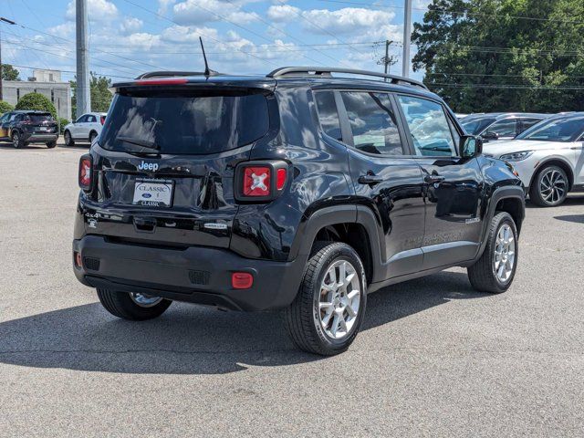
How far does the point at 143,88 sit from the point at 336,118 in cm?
132

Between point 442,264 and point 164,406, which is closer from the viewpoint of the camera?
point 164,406

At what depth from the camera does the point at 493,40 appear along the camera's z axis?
63.2 metres

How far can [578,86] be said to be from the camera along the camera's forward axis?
57906 mm

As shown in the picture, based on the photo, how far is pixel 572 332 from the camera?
571 centimetres

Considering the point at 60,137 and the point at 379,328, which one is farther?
the point at 60,137

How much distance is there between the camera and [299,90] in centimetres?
491

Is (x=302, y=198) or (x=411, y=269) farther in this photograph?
(x=411, y=269)

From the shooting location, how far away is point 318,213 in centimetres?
473

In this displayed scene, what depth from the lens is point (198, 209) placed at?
15.2ft

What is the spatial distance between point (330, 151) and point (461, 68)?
206 ft

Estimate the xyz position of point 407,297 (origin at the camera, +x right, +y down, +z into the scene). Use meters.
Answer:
(1.06, 0.72, 6.84)

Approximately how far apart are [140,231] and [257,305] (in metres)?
0.92

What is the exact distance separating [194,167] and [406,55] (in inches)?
1107

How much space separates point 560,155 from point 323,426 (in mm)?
11152

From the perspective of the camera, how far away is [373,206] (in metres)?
5.22

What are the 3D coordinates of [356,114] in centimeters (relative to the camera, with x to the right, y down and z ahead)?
(46, -74, 533)

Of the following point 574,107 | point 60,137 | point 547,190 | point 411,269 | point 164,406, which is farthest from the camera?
point 574,107

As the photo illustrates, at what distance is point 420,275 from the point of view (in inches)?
234

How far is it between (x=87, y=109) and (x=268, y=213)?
36.3 metres

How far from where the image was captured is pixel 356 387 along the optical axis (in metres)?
4.45

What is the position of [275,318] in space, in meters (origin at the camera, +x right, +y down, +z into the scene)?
(-0.14, 0.80, 6.01)

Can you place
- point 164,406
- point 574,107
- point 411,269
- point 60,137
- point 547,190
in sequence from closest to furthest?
point 164,406, point 411,269, point 547,190, point 60,137, point 574,107
